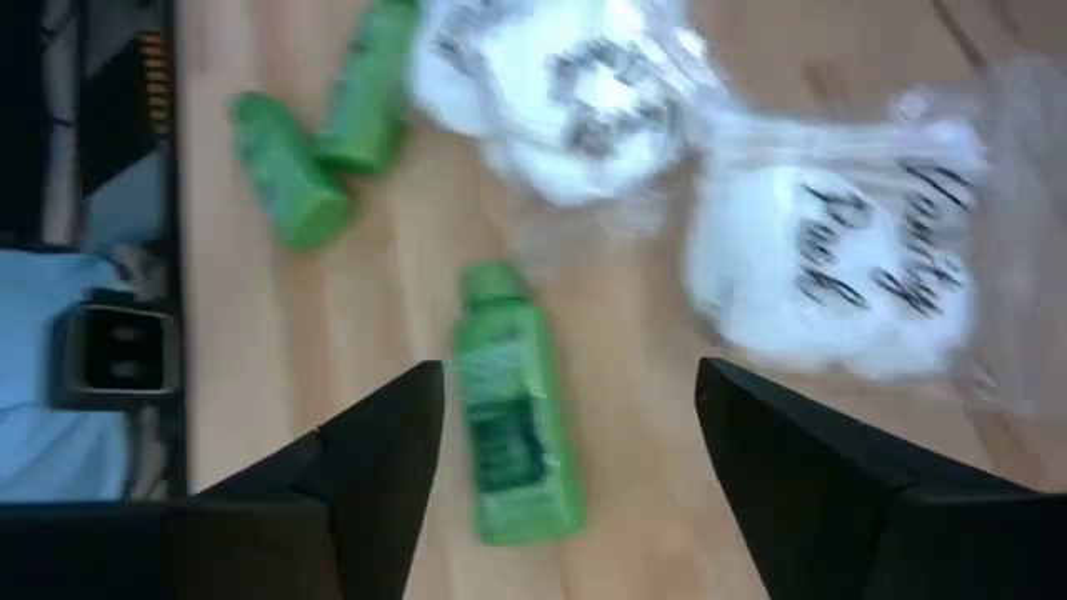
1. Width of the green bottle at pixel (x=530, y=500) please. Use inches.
1.3 in
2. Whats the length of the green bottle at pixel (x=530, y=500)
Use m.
Estimated 0.094 m.
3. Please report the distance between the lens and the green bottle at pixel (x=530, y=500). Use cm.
That's 17.0 cm.
